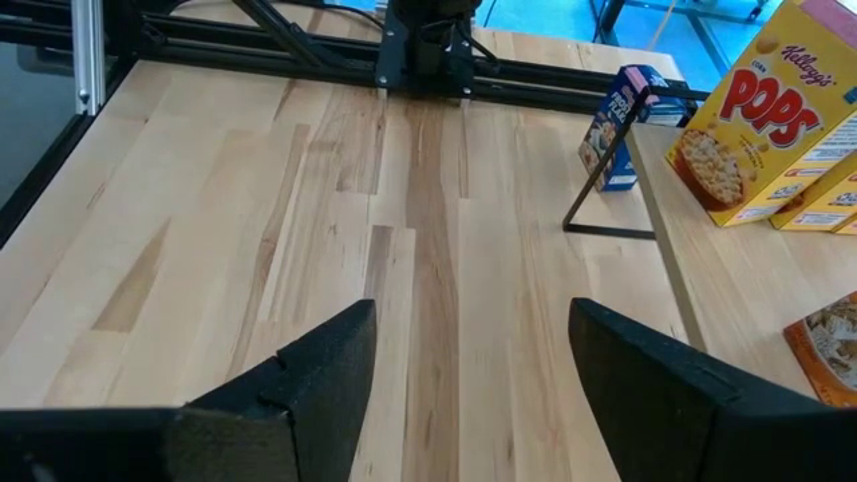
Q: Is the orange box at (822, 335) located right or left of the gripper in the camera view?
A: right
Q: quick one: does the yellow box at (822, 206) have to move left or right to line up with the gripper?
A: left
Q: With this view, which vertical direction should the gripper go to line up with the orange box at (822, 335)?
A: down
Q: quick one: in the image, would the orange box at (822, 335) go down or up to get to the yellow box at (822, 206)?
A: up
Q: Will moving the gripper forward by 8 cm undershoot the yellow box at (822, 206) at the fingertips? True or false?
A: true
